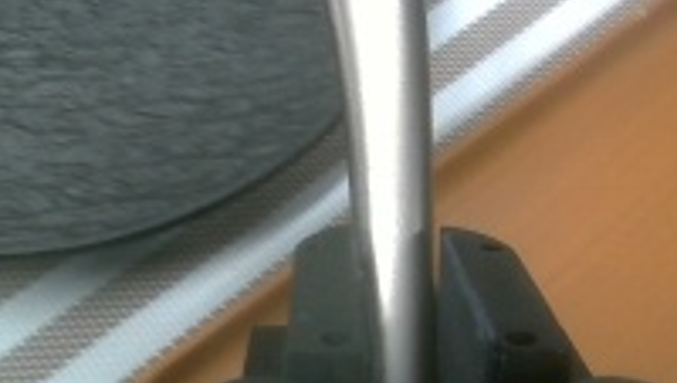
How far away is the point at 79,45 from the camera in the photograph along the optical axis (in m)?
0.20

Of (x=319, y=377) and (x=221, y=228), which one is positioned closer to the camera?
(x=319, y=377)

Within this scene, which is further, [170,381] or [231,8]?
[231,8]

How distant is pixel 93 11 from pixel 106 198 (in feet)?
0.20

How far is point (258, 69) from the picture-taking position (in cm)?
19.1

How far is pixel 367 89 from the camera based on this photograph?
0.326 ft

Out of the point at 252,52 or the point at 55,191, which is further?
the point at 252,52

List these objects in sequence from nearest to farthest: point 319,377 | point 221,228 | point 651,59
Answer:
point 319,377, point 221,228, point 651,59

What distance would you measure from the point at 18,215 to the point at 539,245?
0.13m

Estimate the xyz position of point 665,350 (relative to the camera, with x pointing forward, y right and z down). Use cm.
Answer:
(17.7, 7.9, 3.9)

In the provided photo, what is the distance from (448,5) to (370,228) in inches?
5.57

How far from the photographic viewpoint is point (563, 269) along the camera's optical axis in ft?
0.60

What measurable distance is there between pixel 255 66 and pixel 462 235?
0.362 ft

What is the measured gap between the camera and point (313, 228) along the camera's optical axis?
189 mm

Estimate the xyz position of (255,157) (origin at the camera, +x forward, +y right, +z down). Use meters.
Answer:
(0.174, -0.020, -0.008)

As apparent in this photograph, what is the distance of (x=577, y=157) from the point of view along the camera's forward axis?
197 millimetres

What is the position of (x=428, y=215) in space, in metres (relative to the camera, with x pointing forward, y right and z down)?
(0.098, 0.012, 0.003)

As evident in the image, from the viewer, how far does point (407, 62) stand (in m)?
0.10

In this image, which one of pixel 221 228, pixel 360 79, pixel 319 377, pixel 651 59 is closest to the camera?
pixel 319 377

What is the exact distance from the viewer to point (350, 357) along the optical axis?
7.4 centimetres

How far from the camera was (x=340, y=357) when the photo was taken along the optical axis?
7.4cm

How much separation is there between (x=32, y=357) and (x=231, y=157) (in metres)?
0.07
